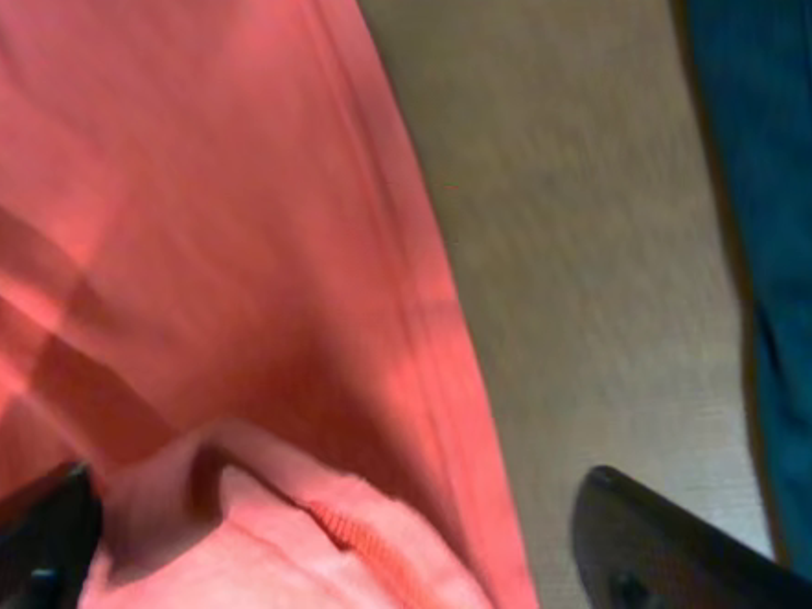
In the gripper frame, the vertical correction needed to align with the navy garment at column 809, row 13 is 6.9 cm up.
In this image, the depth of the navy garment at column 809, row 13 is roughly 15.6 cm.
Relative to the end effector, the navy garment at column 809, row 13 falls on the right.
